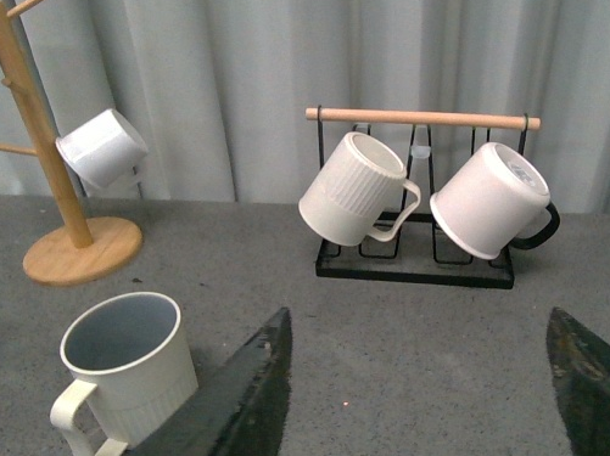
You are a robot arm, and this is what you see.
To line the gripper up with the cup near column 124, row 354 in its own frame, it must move 8.9 inches down.
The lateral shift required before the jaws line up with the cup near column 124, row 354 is 8.2 inches left.
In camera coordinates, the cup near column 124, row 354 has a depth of 15.4 inches.
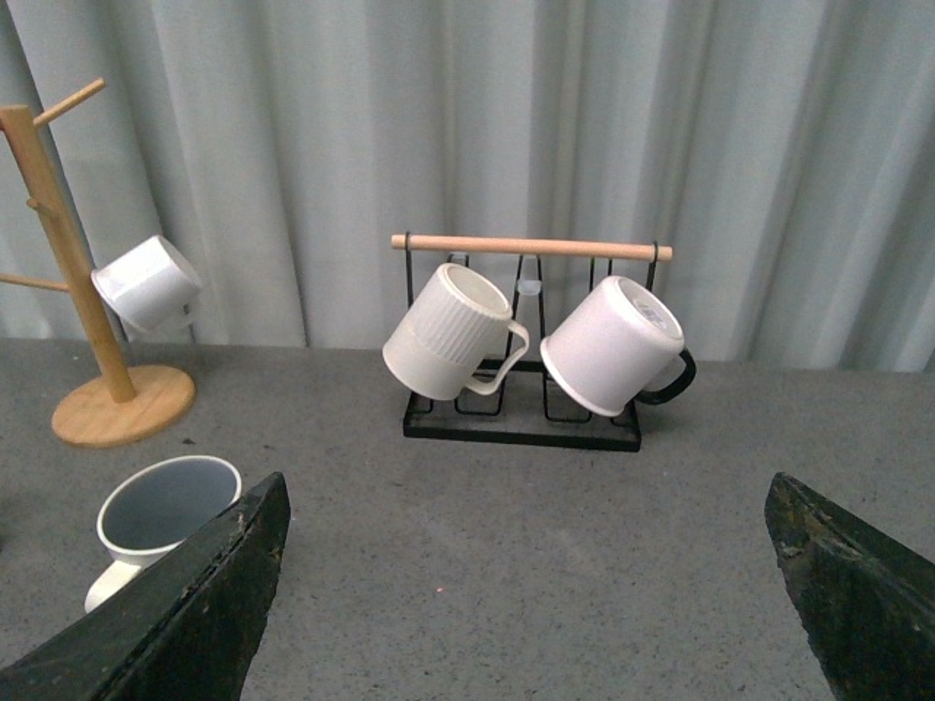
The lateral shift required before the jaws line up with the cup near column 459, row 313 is 0.6 inches left.
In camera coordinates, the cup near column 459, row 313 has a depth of 18.5 inches.
